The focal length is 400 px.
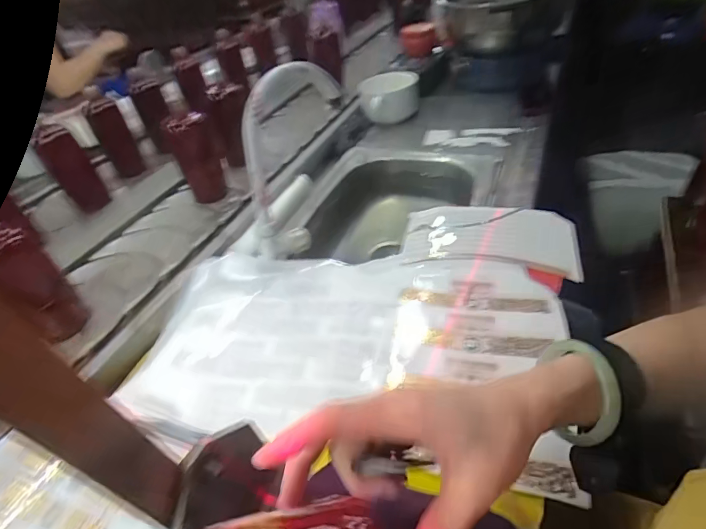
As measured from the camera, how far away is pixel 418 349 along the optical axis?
483mm

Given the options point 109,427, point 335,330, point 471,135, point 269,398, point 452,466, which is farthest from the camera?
point 471,135

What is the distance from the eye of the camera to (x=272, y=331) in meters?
0.54

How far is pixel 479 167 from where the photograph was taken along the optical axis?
2.828 ft

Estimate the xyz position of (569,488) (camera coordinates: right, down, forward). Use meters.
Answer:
(0.197, 0.204, 0.361)

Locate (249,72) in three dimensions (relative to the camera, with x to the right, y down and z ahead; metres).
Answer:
(-0.330, -0.612, 1.262)

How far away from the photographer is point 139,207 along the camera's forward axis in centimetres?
77.9

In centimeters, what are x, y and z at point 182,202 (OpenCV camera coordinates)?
(-34.4, -12.4, 79.9)

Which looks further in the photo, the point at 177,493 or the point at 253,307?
the point at 253,307

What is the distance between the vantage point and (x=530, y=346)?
1.523 feet

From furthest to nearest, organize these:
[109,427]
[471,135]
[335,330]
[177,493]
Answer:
1. [471,135]
2. [335,330]
3. [177,493]
4. [109,427]

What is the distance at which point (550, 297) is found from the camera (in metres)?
0.52

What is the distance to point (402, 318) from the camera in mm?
525

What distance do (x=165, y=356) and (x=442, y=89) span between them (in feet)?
4.10

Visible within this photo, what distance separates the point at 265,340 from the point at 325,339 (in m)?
0.08

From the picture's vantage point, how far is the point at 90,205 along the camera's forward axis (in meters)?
0.81

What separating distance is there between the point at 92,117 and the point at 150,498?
2.777ft

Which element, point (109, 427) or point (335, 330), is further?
point (335, 330)

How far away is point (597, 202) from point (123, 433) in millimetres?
1254

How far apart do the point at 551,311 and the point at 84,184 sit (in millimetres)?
863

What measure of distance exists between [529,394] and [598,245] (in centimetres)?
104.3

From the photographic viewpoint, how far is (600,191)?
116.2 cm

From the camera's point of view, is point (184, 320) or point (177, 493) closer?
point (177, 493)
